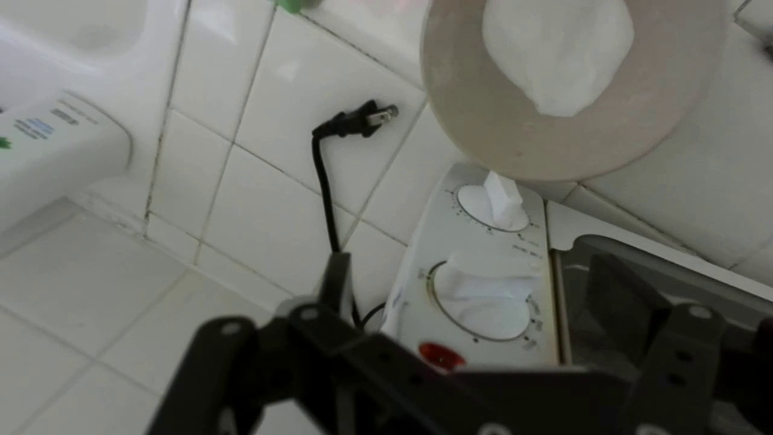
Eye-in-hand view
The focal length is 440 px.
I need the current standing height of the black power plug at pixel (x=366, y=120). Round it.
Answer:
Its top is 0.02 metres up.
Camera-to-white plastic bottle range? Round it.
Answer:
Maybe 0.31 metres.
